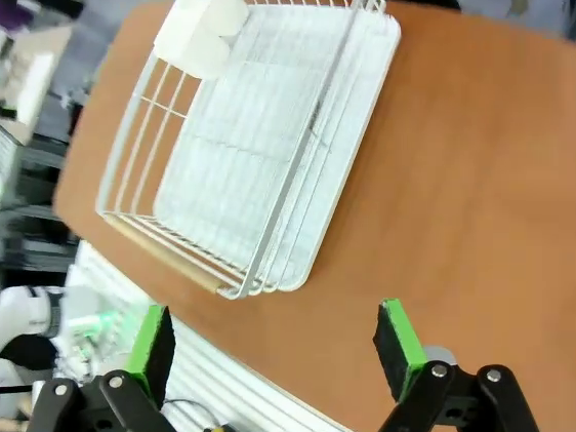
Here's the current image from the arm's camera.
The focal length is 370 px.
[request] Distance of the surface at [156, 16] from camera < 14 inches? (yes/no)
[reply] No
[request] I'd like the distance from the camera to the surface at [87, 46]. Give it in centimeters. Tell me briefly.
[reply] Measured from the camera, the surface at [87, 46] is 247.2 centimeters away.
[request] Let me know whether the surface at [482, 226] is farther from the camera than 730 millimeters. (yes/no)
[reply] No
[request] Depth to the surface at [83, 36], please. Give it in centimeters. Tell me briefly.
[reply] Along the camera's viewing axis, the surface at [83, 36] is 256.5 centimeters out.
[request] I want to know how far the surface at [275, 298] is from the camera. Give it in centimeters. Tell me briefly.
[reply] From where the picture was taken, the surface at [275, 298] is about 51.1 centimeters away.
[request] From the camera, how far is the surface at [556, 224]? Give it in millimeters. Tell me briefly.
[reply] The camera is separated from the surface at [556, 224] by 357 millimeters.
